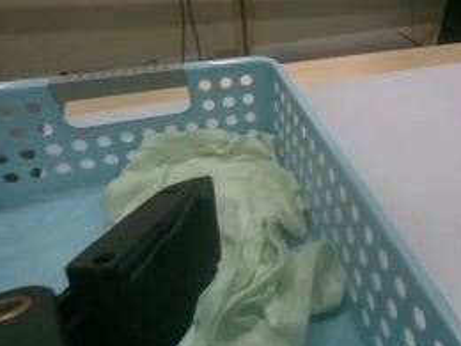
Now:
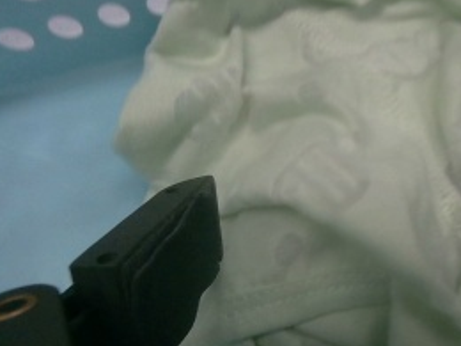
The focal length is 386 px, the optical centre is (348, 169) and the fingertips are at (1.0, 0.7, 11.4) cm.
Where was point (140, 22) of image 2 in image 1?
[121, 162]
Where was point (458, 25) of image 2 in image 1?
[262, 159]
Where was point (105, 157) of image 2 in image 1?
[91, 215]
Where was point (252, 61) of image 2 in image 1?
[169, 174]
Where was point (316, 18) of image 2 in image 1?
[202, 160]
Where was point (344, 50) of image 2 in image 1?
[212, 170]
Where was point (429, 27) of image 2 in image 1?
[253, 163]
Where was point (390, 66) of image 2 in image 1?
[231, 174]
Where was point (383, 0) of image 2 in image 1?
[233, 154]
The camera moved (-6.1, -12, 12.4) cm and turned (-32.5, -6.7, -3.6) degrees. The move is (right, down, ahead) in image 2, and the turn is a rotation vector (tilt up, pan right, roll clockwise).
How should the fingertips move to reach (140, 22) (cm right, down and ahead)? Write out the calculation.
Same point in image 1: (121, 162)
Lens distortion: small
Corrected for the turn = (121, 162) rotated by (32.5, 6.7, 3.6) degrees = (149, -94)
Shift in y = -94 - 22 = -116 px
Pixels from centre = -94 - 169 = -263 px
Depth = (focal length × move down - pixels from centre × move ahead) / shift = (386 × (-12) - (-263) × 12.4) / (-116) = (-4632 - (-3261.2)) / (-116) = -1370.8 / (-116) = 11.8 cm
Right of the camera = (x - centre x) × depth / focal length = (140 - 348) × 11.8 / 386 = -6.4 cm
Down from the camera = (y - centre y) × depth / focal length = (22 - 169) × 11.8 / 386 = -4.5 cm
Offset = (right, down, depth) - fingertips = (-6.4, -4.5, 11.8) - (1.0, 0.7, 11.4) = (-7.4, -5.2, 0.4) cm
Between the fingers? no
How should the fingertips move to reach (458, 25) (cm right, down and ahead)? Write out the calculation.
Same point in image 1: (262, 159)
Lens distortion: small
Corrected for the turn = (262, 159) rotated by (32.5, 6.7, 3.6) degrees = (306, -94)
Shift in x = 306 - 458 = -152 px
Pixels from centre = 306 - 348 = -42 px
Depth = (focal length × move right - pixels from centre × move ahead) / shift = (386 × (-6.1) - (-42) × 12.4) / (-152) = (-2354.6 - (-520.8)) / (-152) = -1833.8 / (-152) = 12.1 cm
Right of the camera = (x - centre x) × depth / focal length = (458 - 348) × 12.1 / 386 = 3.4 cm
Down from the camera = (y - centre y) × depth / focal length = (25 - 169) × 12.1 / 386 = -4.5 cm
Offset = (right, down, depth) - fingertips = (3.4, -4.5, 12.1) - (1.0, 0.7, 11.4) = (2.4, -5.2, 0.7) cm
Between the fingers? no
